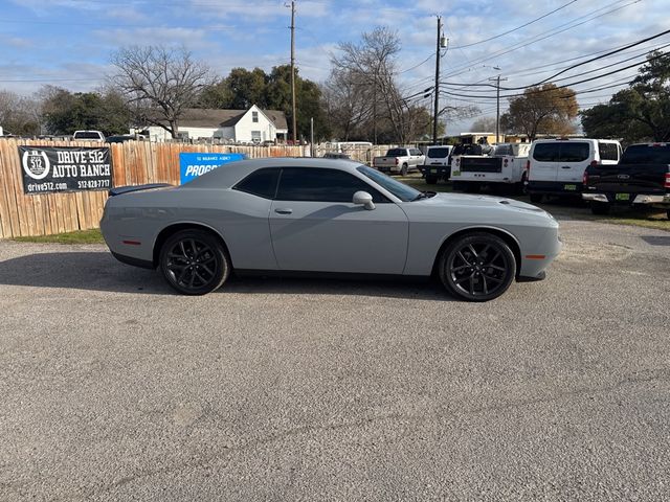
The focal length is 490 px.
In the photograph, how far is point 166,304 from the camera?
5219 millimetres

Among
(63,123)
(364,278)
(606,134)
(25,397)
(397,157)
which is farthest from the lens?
(63,123)

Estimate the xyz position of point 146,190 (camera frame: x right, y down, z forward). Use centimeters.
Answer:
(-231, -73, 595)

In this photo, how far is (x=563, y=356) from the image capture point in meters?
3.89

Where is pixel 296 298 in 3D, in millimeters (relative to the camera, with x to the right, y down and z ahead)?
(-420, 524, 5359)

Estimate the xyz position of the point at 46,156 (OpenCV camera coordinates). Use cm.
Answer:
(-555, -182, 938)

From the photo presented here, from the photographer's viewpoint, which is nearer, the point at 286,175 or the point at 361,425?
the point at 361,425

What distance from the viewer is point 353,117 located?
220 ft

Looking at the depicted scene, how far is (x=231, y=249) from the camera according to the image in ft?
17.7

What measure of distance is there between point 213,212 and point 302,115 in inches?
2595

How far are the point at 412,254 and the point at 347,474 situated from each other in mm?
2970

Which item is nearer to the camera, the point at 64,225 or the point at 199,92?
the point at 64,225

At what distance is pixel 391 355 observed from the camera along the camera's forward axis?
12.9 feet

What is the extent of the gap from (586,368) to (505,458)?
1.45m

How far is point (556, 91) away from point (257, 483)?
72162mm

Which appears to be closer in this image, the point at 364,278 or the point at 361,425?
the point at 361,425

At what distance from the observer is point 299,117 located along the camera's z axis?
6825cm

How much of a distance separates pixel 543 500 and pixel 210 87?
53897 millimetres

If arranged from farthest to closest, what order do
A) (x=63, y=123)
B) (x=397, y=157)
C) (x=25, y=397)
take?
(x=63, y=123), (x=397, y=157), (x=25, y=397)

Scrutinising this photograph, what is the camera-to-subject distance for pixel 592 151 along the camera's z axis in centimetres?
1347

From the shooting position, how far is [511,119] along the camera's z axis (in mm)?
72375

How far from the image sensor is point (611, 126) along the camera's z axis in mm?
43906

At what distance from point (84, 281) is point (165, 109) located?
156 feet
